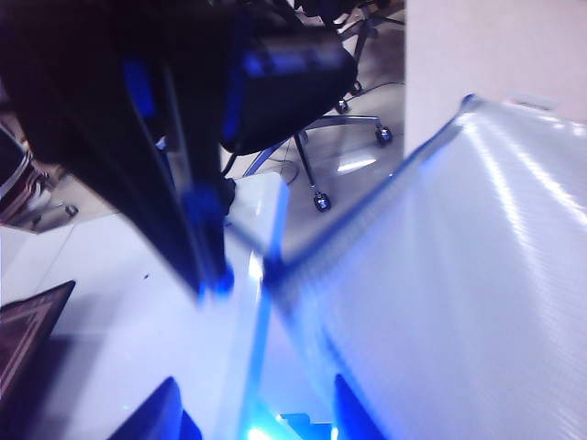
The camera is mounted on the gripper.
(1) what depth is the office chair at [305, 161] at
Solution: 179.8 centimeters
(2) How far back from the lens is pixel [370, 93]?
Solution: 199.2 centimeters
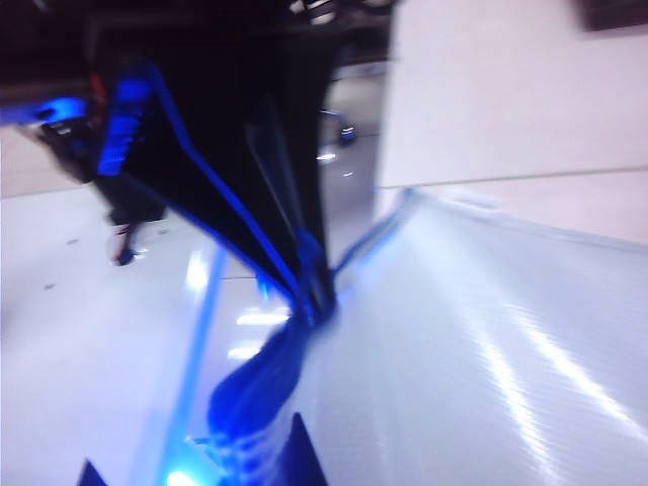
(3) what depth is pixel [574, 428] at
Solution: 24.4 centimeters
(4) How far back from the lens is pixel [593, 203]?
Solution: 33.4 centimeters
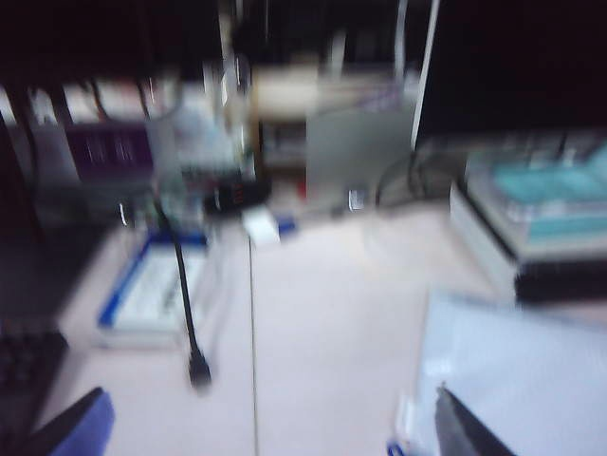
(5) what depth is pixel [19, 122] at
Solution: 57.1 centimeters
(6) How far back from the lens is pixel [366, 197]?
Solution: 73.0 centimeters
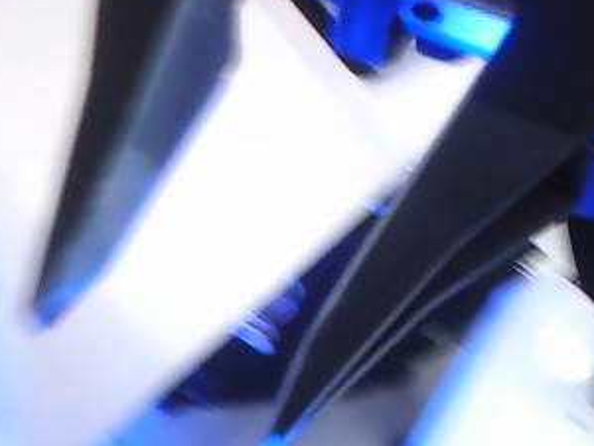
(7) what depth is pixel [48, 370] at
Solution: 30.7 centimeters
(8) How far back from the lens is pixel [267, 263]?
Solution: 38.6 centimeters
